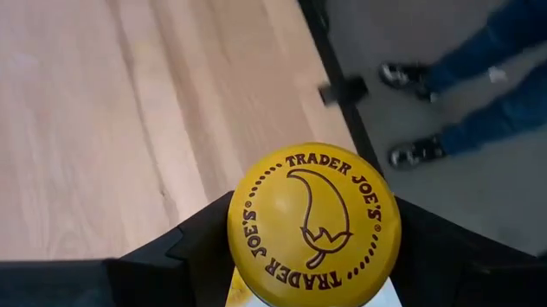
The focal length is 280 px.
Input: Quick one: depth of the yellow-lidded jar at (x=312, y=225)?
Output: 7.5 cm
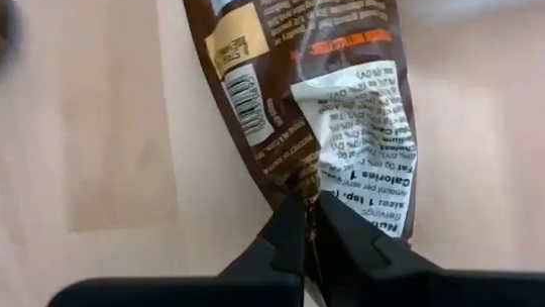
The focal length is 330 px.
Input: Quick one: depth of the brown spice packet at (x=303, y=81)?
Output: 9.9 cm
